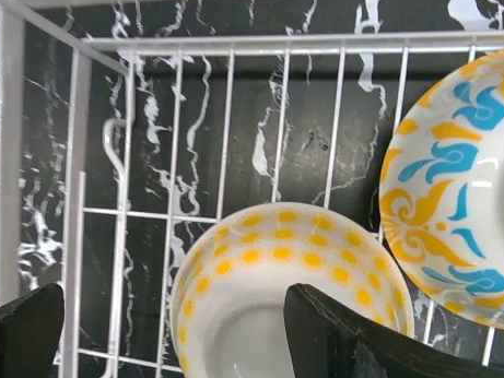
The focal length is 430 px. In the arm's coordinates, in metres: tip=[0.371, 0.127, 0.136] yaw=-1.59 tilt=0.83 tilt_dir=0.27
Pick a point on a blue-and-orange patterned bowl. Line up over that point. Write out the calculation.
Blue-and-orange patterned bowl: pixel (470, 197)
Where the gripper would land: (200, 275)
Error right in the picture ≈ 0.098 m
Error up in the picture ≈ 0.033 m
Picture right, in the arm's axes = (cos(yaw), sin(yaw)) = (cos(-1.59), sin(-1.59)) = (-0.019, -1.000)
Picture up, in the arm's axes = (-sin(yaw), cos(yaw)) = (1.000, -0.019)
Move = error right · picture right + error up · picture up = 0.098 · (-0.019, -1.000) + 0.033 · (1.000, -0.019) = (0.031, -0.099) m
Target = tip + move = (0.371, 0.127) + (0.031, -0.099) = (0.402, 0.028) m
Distance to move = √(0.031² + (-0.099)²) = 0.104 m
Lined up before the move (within 0.02 m)? 0.104 ≥ 0.02, so no
